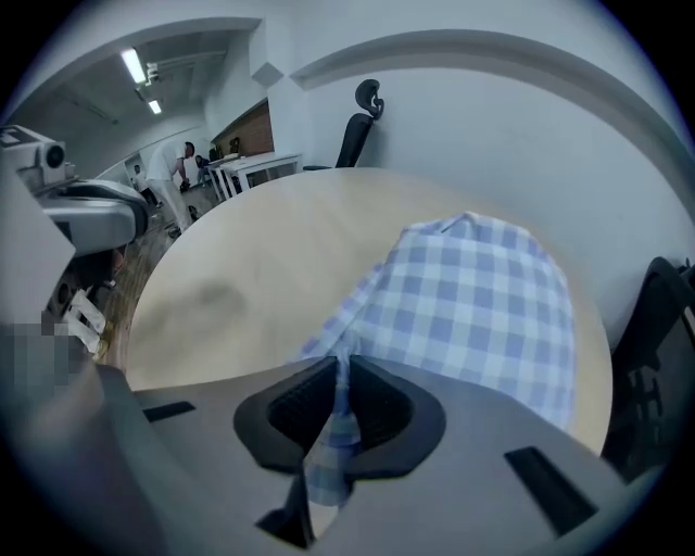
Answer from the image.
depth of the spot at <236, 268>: 7.7 inches.
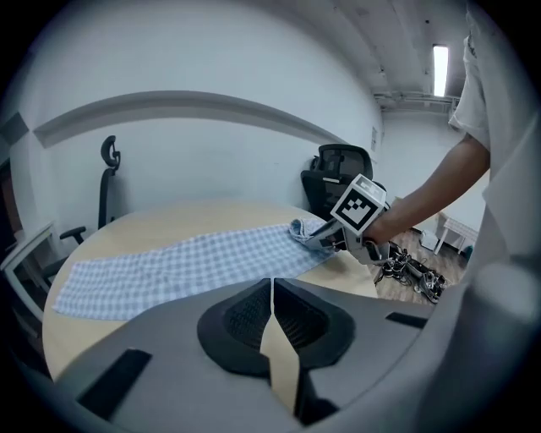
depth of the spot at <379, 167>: 110.1 inches.
